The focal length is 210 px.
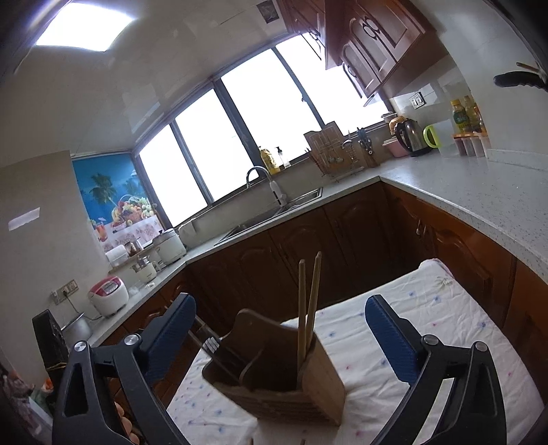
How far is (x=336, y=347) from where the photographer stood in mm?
325

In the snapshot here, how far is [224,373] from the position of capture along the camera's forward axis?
0.760ft

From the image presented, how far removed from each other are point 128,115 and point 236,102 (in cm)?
107.6

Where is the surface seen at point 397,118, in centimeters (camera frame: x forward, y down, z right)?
(116.4, -82.8, 85.3)

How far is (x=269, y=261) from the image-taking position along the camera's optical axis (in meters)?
1.319

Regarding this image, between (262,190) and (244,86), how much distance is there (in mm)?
1056

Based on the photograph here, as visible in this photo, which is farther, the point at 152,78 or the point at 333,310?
the point at 152,78

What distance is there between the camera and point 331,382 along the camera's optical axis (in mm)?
200

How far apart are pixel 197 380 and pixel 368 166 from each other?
1514 millimetres

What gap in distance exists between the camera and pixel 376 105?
1.429 metres

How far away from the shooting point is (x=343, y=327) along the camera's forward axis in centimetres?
36.4

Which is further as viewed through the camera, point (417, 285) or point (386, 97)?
point (386, 97)

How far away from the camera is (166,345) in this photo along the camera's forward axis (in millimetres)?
73

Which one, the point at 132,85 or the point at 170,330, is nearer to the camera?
the point at 170,330

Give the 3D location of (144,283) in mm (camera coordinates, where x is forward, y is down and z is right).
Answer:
(1403, 387, -1061)

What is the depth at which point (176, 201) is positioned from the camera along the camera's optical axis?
216.2 centimetres

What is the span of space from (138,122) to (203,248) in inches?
61.60

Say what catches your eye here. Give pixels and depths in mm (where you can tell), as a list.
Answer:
- grey countertop (480,199)
- wooden utensil holder (291,387)
- white flowered cloth (442,322): 236 mm
